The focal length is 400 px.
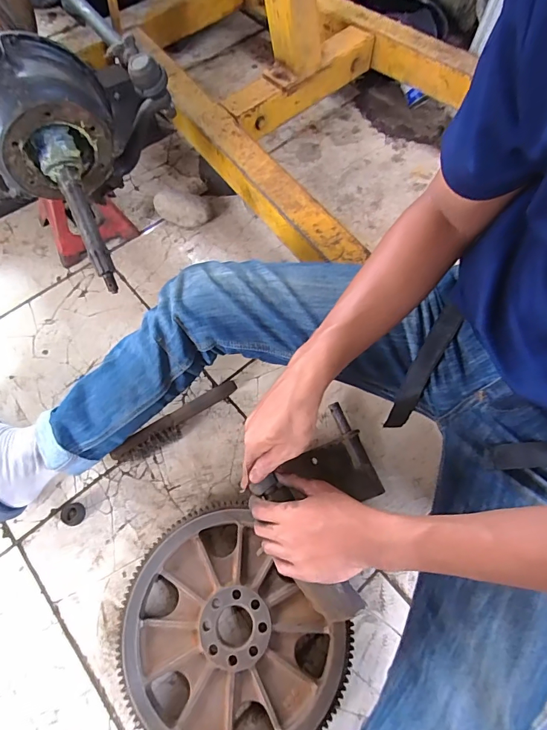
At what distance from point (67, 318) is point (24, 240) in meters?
0.242

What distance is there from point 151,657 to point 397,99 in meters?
1.278

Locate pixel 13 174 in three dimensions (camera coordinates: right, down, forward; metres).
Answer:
(-0.350, -0.257, 0.534)

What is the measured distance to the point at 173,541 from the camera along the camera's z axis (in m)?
0.582

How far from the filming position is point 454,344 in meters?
0.435

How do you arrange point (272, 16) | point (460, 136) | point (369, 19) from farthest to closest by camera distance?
1. point (369, 19)
2. point (272, 16)
3. point (460, 136)

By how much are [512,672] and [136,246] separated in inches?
35.85

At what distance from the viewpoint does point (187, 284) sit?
21.06 inches

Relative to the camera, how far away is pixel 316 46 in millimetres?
815

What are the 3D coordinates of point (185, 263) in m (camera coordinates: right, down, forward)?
(-0.193, -0.222, 0.869)

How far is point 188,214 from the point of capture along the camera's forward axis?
0.867 metres

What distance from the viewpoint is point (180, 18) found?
3.263 ft

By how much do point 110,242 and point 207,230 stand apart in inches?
8.46

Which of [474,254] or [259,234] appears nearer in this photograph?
[474,254]

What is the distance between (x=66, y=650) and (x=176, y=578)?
0.186 metres

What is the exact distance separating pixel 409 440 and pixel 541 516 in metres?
0.368

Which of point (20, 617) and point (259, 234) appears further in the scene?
point (259, 234)

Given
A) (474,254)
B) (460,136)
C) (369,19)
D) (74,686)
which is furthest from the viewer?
(369,19)

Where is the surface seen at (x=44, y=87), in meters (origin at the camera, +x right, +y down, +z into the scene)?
(-0.284, -0.344, 0.491)

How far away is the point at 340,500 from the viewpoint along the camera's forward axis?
39.4cm

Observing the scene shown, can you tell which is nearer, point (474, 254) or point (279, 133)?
point (474, 254)

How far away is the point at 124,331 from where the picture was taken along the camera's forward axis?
2.586 ft

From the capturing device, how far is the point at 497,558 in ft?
1.059
